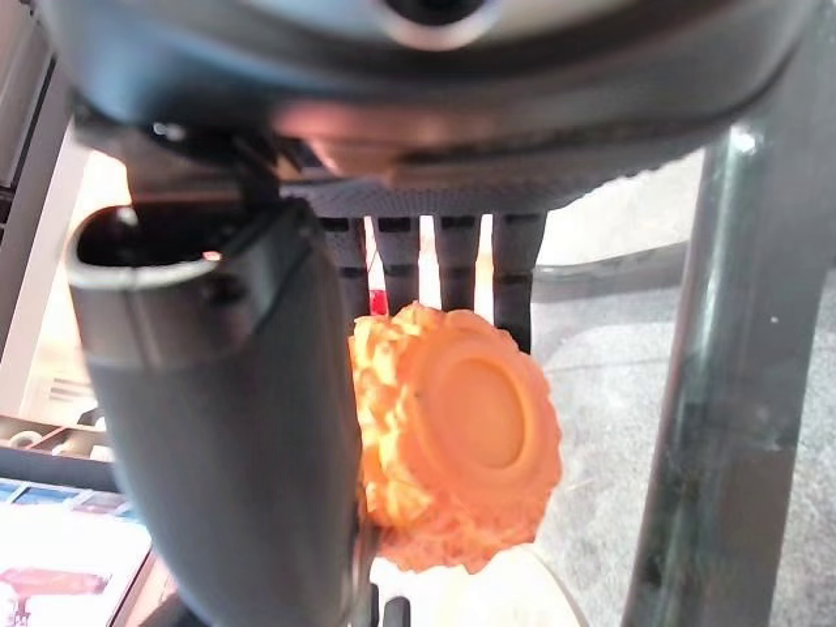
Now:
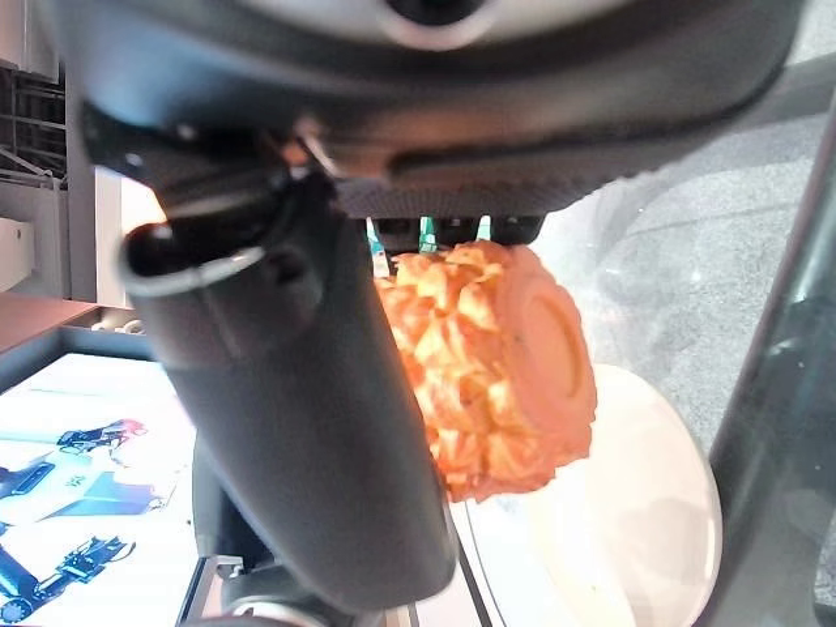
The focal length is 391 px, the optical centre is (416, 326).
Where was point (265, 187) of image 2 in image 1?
on the gripper
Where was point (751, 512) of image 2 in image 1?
out of view
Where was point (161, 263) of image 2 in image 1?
on the gripper
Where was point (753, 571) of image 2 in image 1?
out of view
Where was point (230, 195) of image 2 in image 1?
on the gripper
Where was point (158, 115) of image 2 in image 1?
moved
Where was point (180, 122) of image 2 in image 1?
on the gripper
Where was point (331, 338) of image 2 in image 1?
on the gripper
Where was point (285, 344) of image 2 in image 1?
on the gripper
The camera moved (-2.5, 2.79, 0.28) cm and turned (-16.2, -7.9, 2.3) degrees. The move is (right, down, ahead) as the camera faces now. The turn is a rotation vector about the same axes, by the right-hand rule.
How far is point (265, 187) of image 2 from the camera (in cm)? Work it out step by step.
In image 1: it moves with the camera, so can't triangulate
Depth by eye: about 5.2 cm
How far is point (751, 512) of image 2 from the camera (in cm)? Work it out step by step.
In image 1: out of view, so can't triangulate
Depth by eye: about 21.1 cm
